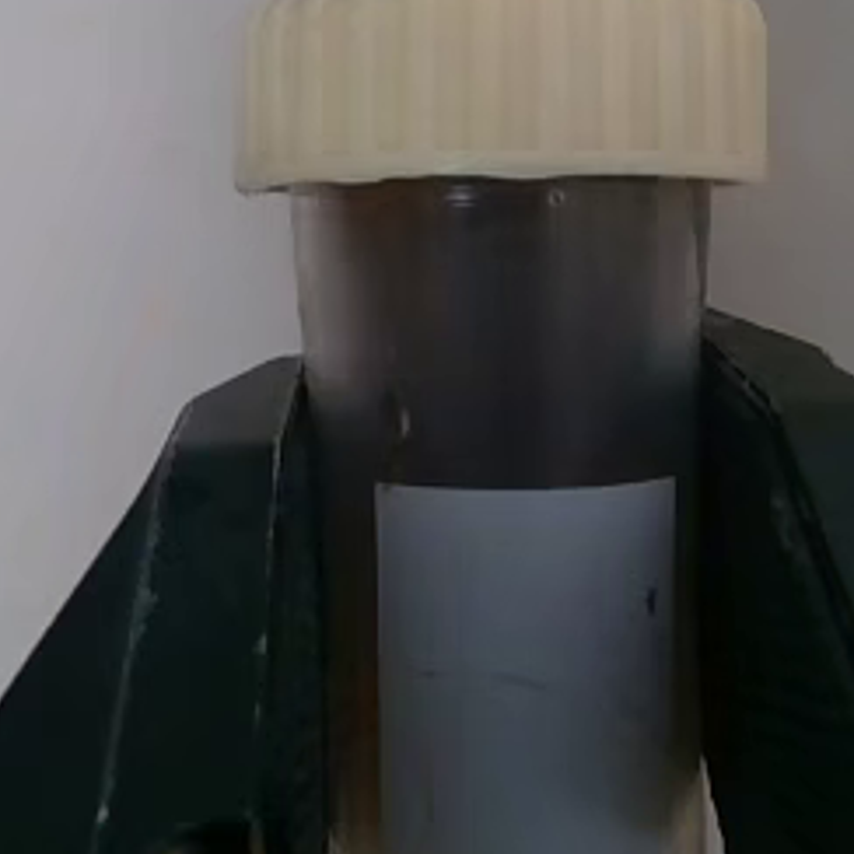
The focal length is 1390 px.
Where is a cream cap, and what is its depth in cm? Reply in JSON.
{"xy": [502, 92], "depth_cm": 7.6}
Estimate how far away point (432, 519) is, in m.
0.080
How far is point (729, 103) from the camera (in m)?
0.082
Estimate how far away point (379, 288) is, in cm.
8.1
